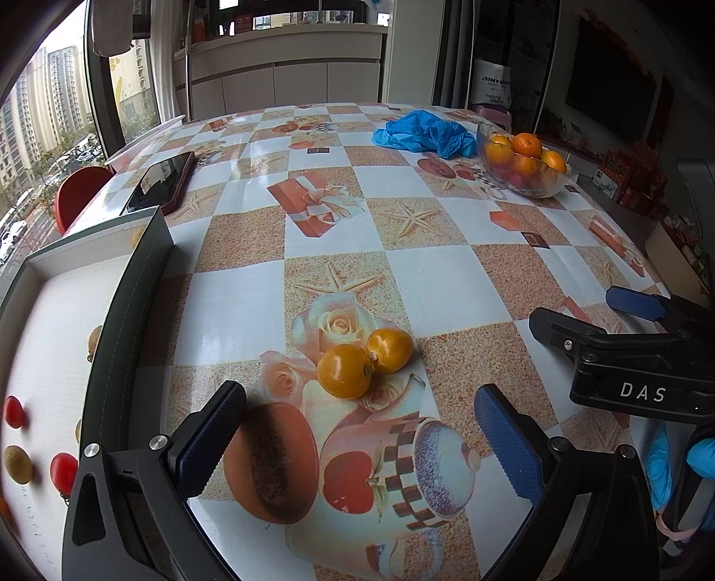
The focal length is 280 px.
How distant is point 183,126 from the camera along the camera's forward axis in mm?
416

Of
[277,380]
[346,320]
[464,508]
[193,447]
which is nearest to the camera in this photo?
[193,447]

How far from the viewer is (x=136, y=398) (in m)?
0.102

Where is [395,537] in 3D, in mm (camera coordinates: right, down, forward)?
(13, 90, 78)

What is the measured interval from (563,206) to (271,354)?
0.354 metres

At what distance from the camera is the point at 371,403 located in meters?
0.115

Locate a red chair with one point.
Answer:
(78, 192)

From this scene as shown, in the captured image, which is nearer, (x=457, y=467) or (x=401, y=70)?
(x=457, y=467)

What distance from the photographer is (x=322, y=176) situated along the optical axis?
23.7 centimetres

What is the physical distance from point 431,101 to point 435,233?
1500 millimetres

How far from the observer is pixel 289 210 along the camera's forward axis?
0.655ft

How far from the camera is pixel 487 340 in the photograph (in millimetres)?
136

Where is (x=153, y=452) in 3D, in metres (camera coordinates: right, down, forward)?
(-0.061, 0.043, 0.055)

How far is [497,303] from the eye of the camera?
153mm

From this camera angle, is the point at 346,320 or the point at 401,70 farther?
the point at 401,70

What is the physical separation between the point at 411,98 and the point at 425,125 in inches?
50.76

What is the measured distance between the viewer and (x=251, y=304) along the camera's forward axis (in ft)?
0.472

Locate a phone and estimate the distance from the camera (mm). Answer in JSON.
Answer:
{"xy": [163, 181], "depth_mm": 230}

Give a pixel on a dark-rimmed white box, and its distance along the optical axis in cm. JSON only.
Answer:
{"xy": [130, 313], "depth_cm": 11.3}

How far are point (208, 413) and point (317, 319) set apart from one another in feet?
0.244
